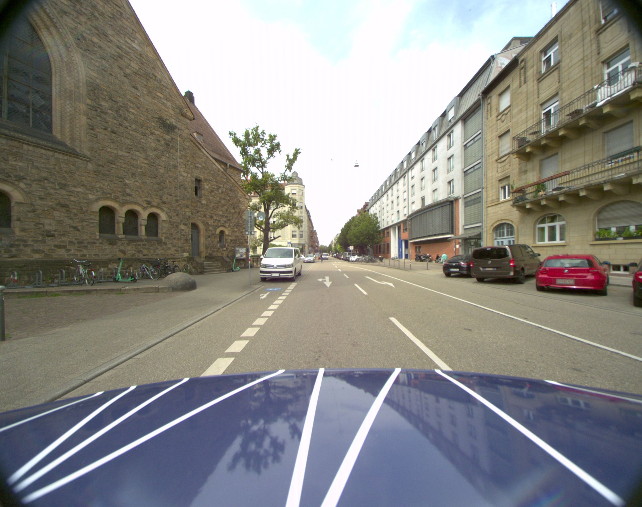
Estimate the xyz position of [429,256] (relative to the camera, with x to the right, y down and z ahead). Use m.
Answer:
(14.25, 0.02, 29.94)

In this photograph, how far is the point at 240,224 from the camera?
20489 mm

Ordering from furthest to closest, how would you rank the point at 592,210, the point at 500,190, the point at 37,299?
the point at 500,190, the point at 592,210, the point at 37,299

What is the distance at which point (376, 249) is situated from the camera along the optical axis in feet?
207

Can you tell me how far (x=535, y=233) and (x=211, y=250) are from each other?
23.3m

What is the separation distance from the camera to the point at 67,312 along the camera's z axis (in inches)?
239

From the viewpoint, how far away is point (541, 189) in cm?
1463

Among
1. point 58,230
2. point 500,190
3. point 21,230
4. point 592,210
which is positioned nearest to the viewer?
point 21,230

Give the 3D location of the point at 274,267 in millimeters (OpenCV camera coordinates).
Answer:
(-2449, 600, 11620)

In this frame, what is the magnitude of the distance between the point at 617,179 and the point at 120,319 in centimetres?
1947

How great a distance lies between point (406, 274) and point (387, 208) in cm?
3714

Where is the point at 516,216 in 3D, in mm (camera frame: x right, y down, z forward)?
(14660, -2994, 16994)

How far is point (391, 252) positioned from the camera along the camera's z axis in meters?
49.1

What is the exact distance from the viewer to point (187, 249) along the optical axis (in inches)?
588

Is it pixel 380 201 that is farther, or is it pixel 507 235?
pixel 380 201

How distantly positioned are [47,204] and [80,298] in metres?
5.44

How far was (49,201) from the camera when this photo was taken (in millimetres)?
9498

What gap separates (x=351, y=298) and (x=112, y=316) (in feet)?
22.9

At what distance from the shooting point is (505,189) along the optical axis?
18806 millimetres

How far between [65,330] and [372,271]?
19604mm

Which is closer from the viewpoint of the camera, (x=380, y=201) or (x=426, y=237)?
(x=426, y=237)

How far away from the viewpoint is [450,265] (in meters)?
14.1

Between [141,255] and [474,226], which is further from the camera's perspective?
[474,226]
